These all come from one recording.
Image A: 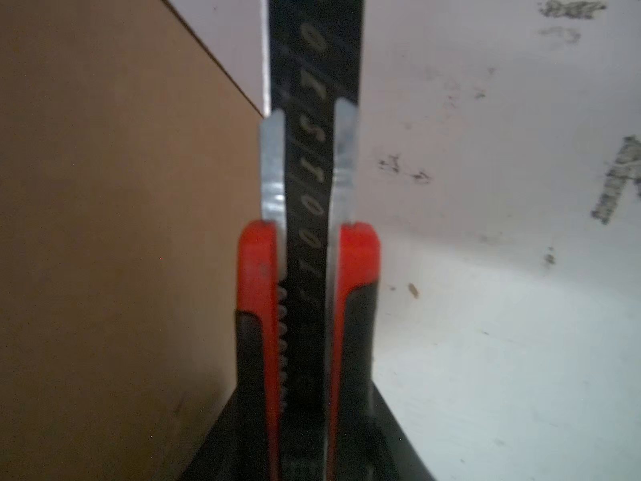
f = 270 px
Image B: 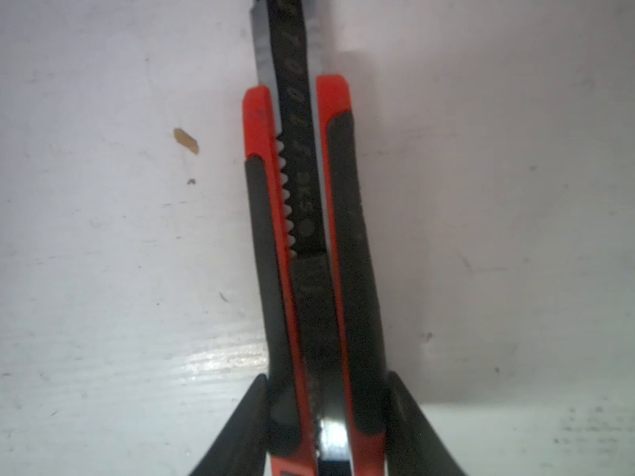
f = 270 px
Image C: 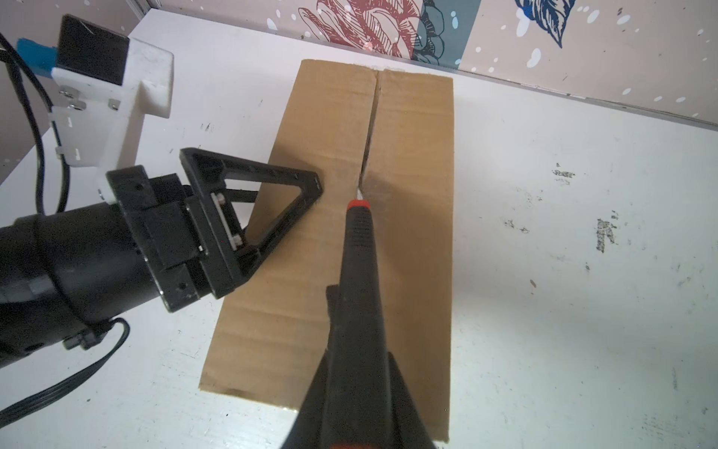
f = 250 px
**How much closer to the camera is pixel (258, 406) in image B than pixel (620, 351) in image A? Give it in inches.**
3.3

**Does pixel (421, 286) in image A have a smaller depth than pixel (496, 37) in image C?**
Yes

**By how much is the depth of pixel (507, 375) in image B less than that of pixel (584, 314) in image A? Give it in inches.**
2.8

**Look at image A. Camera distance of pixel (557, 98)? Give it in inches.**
6.2

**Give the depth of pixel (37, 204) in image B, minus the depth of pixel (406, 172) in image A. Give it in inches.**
-2.8

